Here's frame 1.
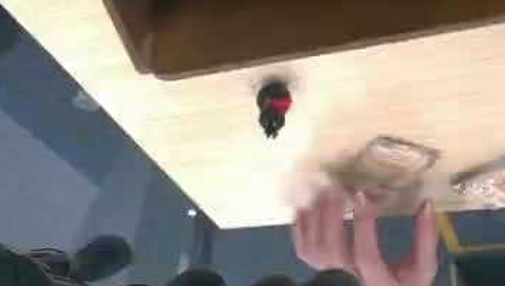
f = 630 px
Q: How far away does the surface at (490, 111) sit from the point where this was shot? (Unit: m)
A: 0.438 meters
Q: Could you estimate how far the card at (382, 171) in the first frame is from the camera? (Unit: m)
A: 0.514 meters
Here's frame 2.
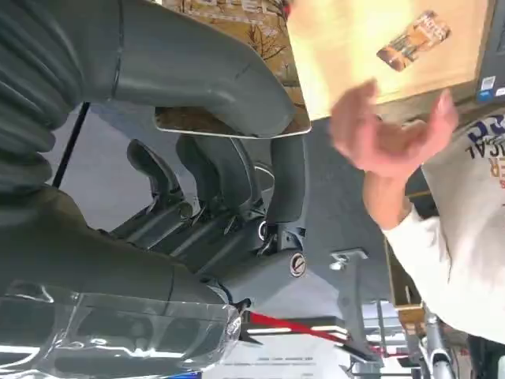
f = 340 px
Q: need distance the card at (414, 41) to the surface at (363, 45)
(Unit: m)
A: 0.066 meters
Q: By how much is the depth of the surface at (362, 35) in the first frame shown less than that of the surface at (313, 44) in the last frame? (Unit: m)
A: 0.262 meters
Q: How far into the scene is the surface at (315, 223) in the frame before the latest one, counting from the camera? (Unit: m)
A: 0.534 meters
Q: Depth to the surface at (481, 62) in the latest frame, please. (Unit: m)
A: 0.437 meters
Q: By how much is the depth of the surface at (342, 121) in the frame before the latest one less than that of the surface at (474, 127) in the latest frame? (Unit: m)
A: 0.267 meters
